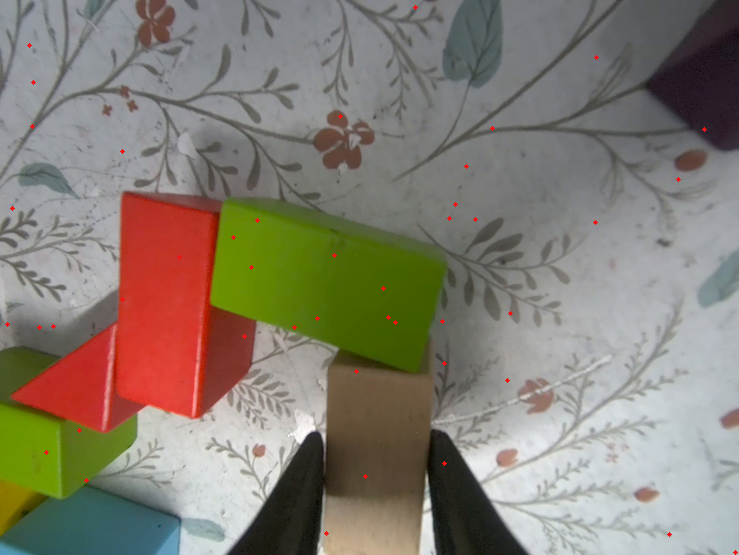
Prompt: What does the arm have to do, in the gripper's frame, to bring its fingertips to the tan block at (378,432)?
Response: Left: 0.001 m, up: 0.015 m, back: 0.006 m

